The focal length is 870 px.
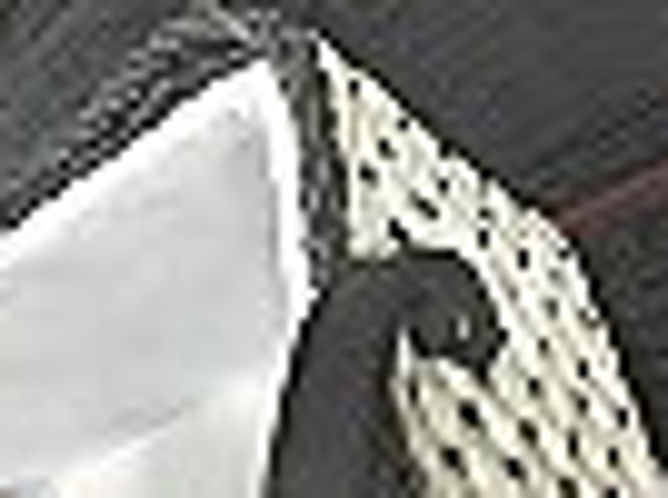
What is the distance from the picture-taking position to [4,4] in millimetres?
1068

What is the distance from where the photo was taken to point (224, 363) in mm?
432

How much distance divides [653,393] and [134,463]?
1.108 feet

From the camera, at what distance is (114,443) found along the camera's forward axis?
48.5 cm

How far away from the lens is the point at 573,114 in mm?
655

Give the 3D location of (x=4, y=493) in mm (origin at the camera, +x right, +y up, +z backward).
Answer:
(-208, -155, -520)

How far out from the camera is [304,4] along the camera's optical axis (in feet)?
2.625

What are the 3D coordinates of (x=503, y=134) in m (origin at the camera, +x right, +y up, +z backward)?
(0.122, 0.084, -0.682)

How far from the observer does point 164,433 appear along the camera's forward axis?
0.474m

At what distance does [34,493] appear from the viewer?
20.38 inches

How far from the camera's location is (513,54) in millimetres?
686

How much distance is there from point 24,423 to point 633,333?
0.396m

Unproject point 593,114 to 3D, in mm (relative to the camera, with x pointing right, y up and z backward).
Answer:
(176, 91, -646)

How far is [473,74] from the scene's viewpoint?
0.701 meters
